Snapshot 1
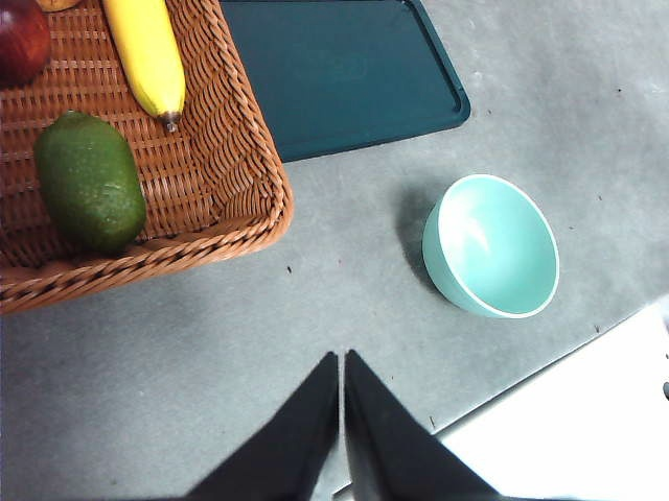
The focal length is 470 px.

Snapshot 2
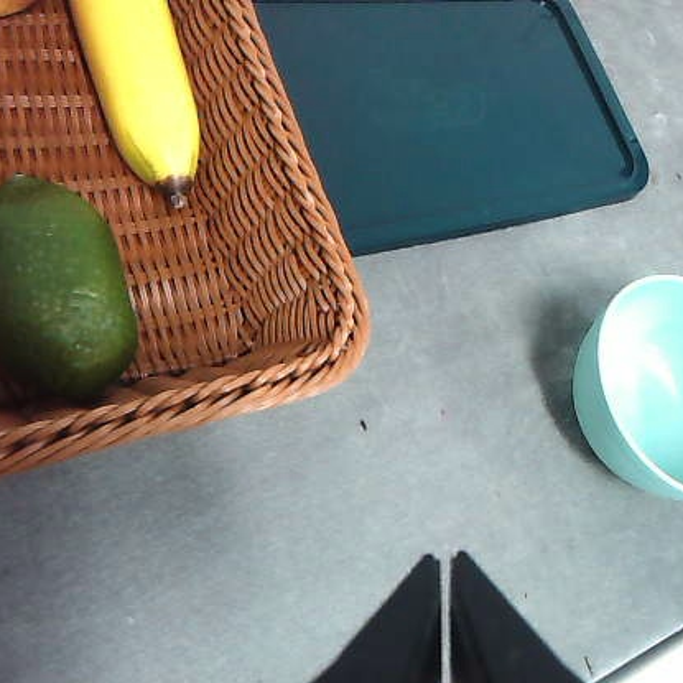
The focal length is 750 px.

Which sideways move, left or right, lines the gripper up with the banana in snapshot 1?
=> Left.
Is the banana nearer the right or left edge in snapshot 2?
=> Left.
